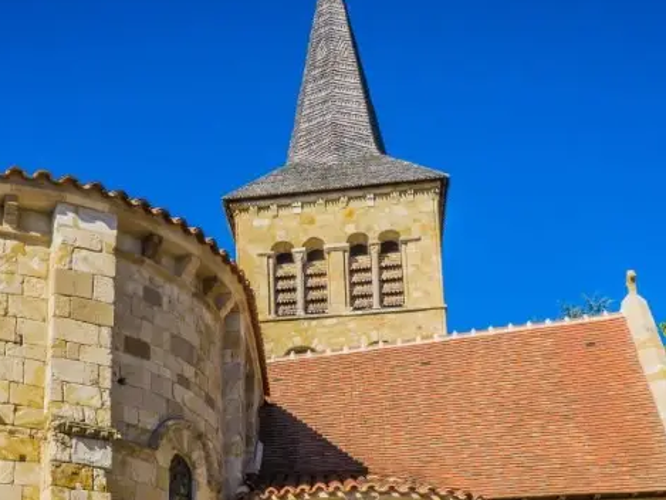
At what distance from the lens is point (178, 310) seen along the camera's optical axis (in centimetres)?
1329

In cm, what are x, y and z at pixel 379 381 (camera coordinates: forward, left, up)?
(1915, -79, -223)

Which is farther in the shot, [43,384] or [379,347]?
[379,347]

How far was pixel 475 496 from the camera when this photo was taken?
47.1 ft

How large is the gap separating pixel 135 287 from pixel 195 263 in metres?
1.09

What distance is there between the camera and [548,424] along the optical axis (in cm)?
1709

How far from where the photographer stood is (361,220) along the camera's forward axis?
3201 centimetres

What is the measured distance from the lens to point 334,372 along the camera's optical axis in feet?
64.6

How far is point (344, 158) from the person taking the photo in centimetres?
3436

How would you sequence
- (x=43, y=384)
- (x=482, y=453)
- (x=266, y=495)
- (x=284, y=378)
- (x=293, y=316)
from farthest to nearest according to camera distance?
(x=293, y=316), (x=284, y=378), (x=482, y=453), (x=266, y=495), (x=43, y=384)

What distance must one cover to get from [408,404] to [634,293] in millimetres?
4406

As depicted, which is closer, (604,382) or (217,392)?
(217,392)

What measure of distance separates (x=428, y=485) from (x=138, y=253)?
15.7 feet

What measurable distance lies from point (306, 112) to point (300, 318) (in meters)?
8.48

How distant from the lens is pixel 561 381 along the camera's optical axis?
18.2 metres

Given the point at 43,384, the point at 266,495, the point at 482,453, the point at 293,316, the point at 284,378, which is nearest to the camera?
the point at 43,384

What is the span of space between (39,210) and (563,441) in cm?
861

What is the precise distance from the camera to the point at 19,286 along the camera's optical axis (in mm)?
11508

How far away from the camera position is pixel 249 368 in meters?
16.3

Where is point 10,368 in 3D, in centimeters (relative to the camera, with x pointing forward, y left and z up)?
(1116, 326, -120)

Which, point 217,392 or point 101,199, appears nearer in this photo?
point 101,199

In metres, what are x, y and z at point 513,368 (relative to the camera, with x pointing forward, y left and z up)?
(18.81, -2.96, -1.96)

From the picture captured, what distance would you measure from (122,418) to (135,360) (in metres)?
0.72
